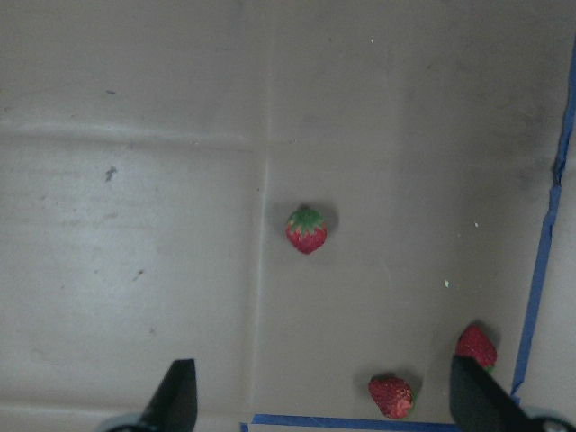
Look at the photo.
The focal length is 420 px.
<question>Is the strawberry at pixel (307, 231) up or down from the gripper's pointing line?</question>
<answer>up</answer>
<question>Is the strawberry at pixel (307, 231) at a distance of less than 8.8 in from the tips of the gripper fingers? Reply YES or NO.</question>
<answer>YES</answer>
